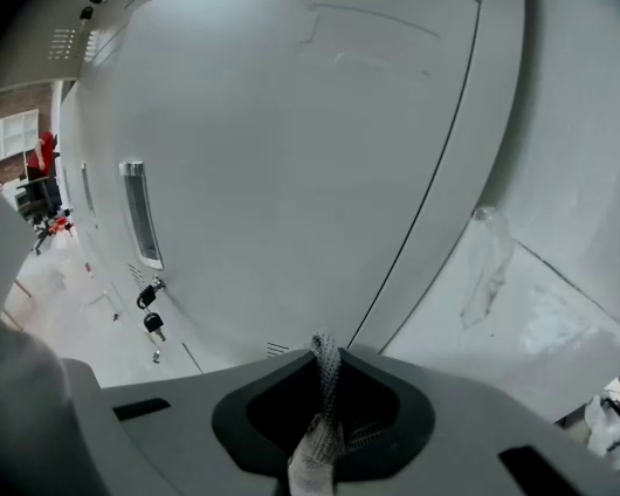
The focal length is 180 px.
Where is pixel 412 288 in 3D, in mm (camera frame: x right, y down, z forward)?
(72, 28, 111)

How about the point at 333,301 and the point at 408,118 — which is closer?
the point at 408,118

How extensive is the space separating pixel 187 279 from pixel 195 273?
1.7 centimetres

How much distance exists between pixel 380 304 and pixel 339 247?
2.26 inches

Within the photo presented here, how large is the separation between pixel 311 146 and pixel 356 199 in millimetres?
37

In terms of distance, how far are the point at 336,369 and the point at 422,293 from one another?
81mm

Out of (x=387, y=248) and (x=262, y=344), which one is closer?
(x=387, y=248)

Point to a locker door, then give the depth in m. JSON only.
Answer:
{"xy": [289, 133], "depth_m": 0.086}

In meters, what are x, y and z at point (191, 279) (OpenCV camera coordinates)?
(-0.113, 0.028, 0.153)

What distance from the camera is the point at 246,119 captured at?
0.283 feet

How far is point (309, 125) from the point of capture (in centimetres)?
8.2

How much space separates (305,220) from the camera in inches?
4.15

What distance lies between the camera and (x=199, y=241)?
130 mm

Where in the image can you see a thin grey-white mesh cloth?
[318,447]

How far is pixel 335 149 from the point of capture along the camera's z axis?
0.278 feet

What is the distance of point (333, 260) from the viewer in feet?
0.373

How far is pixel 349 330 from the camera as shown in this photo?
0.142 m

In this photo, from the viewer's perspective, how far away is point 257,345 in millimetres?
182

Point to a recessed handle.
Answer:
(139, 213)

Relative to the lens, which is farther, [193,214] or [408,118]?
[193,214]
